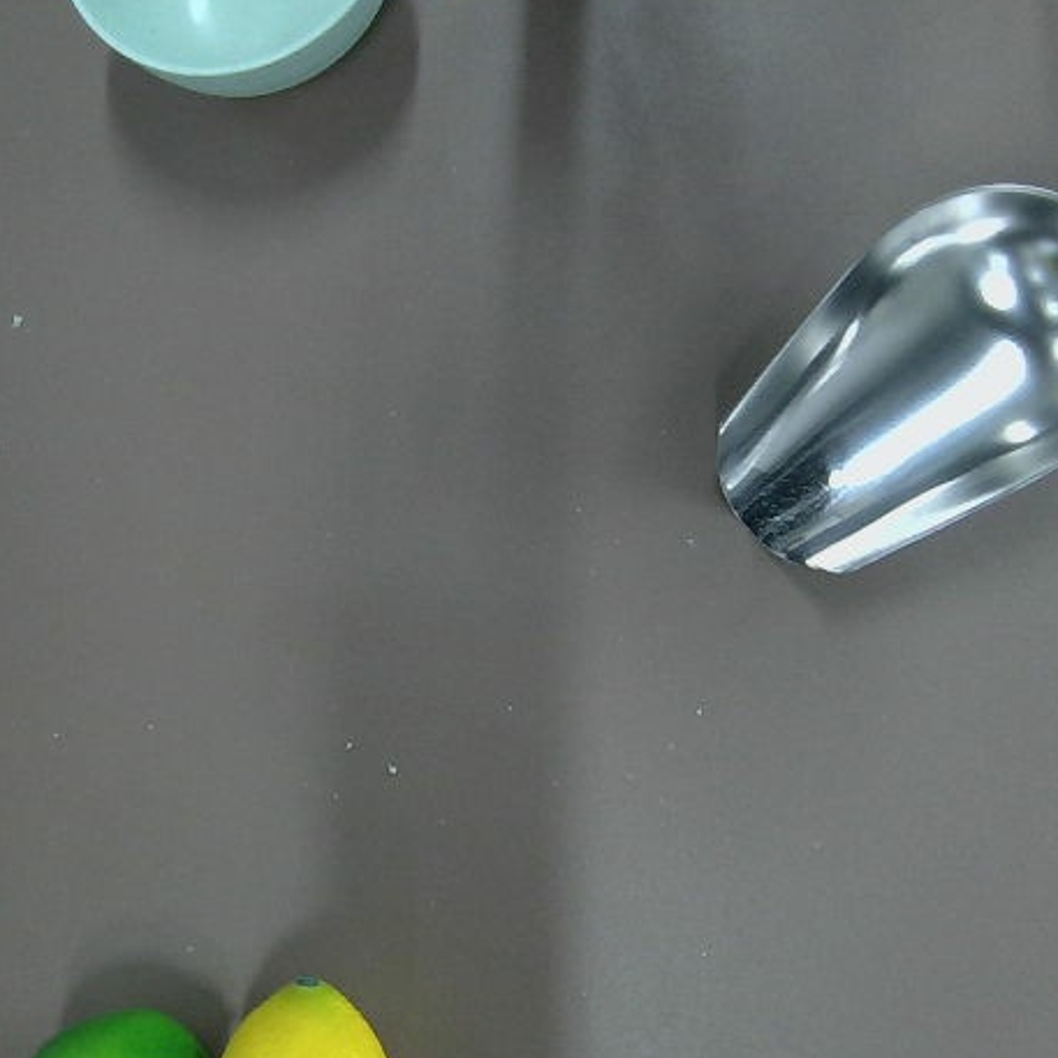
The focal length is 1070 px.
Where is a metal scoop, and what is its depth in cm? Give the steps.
Location: (978, 350)
Edges: (909, 218), (1042, 475)
Span in pixels = sqrt((1042 - 909)**2 + (475 - 218)**2) = 289 px
True span ~ 9.8 cm
Distance = focal length * true span / span in pixels = 1070 * 9.8 / 289 = 36.3 cm
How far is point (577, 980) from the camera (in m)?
0.394
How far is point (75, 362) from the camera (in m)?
0.449
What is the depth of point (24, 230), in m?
0.458
